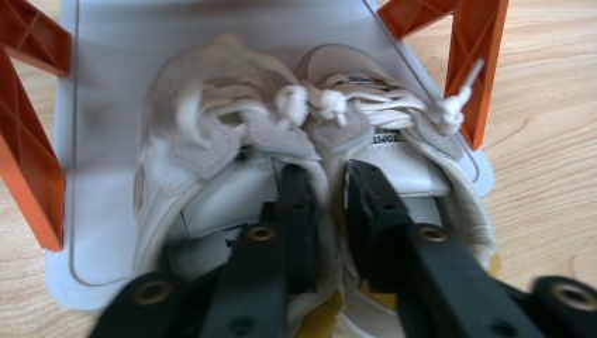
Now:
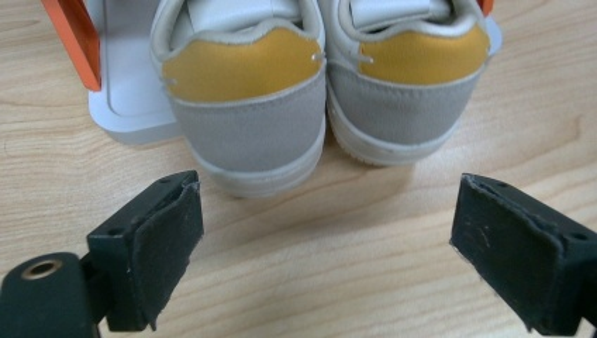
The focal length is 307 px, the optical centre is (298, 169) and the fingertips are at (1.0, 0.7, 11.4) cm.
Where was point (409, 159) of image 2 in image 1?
out of view
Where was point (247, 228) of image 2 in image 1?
out of view
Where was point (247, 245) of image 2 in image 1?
out of view
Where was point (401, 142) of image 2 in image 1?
out of view
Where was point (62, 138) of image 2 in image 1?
[6, 309]
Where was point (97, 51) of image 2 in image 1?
[62, 194]
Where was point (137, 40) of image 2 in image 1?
[113, 172]
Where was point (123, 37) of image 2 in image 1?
[95, 170]
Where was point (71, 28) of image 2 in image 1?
[27, 184]
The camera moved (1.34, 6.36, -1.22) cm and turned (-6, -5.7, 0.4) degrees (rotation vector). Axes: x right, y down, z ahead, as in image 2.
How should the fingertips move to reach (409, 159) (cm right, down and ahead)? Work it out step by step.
In image 1: out of view, so can't triangulate
Estimated depth ≈ 13.2 cm
Right of the camera = (x - centre x) * depth / focal length = (409 - 298) * 13.2 / 307 = 4.8 cm
Down from the camera = (y - centre y) * depth / focal length = (159 - 169) * 13.2 / 307 = -0.4 cm
From the fingertips = (right, down, depth) - fingertips = (4.8, -0.4, 13.2) - (1.0, 0.7, 11.4) = (3.8, -1.1, 1.8) cm
Between the fingers? no
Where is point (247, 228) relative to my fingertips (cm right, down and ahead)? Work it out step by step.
In image 1: out of view, so can't triangulate
Estimated depth ≈ 14.6 cm
Right of the camera = (x - centre x) * depth / focal length = (247 - 298) * 14.6 / 307 = -2.4 cm
Down from the camera = (y - centre y) * depth / focal length = (228 - 169) * 14.6 / 307 = 2.8 cm
From the fingertips = (right, down, depth) - fingertips = (-2.4, 2.8, 14.6) - (1.0, 0.7, 11.4) = (-3.4, 2.1, 3.2) cm
Between the fingers? no
